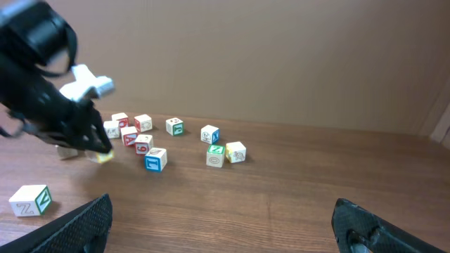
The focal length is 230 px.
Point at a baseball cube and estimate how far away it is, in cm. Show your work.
Position in the image: (235, 152)
Edges: (226, 152), (245, 152)
Size in pixels = 245 - 226 = 19 px
Physical size ≈ 3.9 cm
Depth = focal length × physical size / size in pixels = 230 × 3.9 / 19 = 47.2 cm
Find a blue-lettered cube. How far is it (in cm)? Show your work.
Position in the image: (209, 131)
Edges: (201, 134), (219, 134)
Size in pixels = 219 - 201 = 18 px
Physical size ≈ 4.0 cm
Depth = focal length × physical size / size in pixels = 230 × 4.0 / 18 = 51.1 cm
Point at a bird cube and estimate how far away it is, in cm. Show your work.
Position in the image: (30, 201)
Edges: (29, 186), (31, 215)
Size in pixels = √((31 - 29)² + (215 - 186)²) = 29 px
Physical size ≈ 3.9 cm
Depth = focal length × physical size / size in pixels = 230 × 3.9 / 29 = 30.9 cm
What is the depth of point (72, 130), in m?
0.320
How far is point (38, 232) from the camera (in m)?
0.063
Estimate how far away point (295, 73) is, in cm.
58.0
